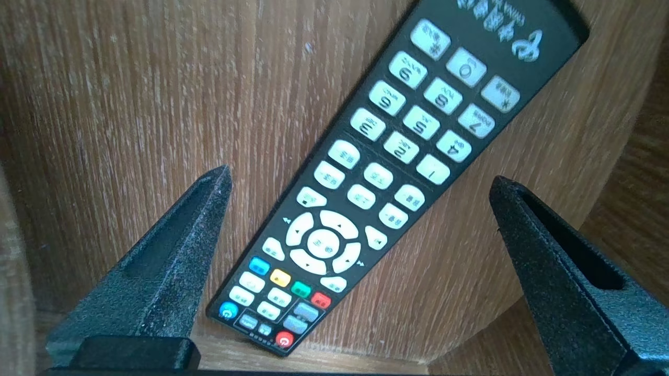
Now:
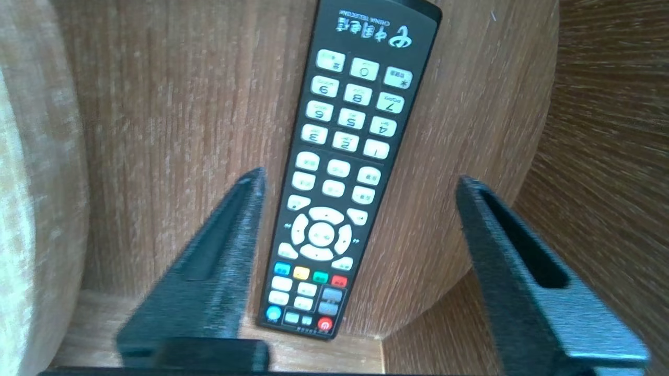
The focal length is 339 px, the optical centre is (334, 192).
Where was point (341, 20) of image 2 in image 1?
out of view
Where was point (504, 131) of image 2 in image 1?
[586, 109]
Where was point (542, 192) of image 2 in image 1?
[645, 188]
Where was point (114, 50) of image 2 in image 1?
[84, 36]
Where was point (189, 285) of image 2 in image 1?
on the gripper
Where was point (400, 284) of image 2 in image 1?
[449, 302]
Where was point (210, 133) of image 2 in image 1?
[211, 133]
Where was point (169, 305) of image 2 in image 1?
on the gripper
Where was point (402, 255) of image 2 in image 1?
[451, 269]
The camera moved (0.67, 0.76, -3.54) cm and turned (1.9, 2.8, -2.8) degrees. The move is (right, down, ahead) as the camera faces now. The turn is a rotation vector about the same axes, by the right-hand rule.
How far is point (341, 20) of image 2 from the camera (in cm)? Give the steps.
Match in image 1: out of view, so can't triangulate
Depth by eye ~ 13.2 cm
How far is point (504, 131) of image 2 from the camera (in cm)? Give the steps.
Match in image 1: (586, 109)
Lens distortion: small
Without the rotation = (586, 109) rotated by (-1.9, -2.8, 2.8) degrees = (563, 135)
Shift in x = 563 - 504 = 59 px
Pixels from centre = 563 - 334 = 229 px
Depth = (focal length * move right - pixels from centre * move ahead) / shift = (339 * 0.67 - 229 * (-3.54)) / 59 = (227.13 - (-810.66)) / 59 = 1037.79 / 59 = 17.6 cm
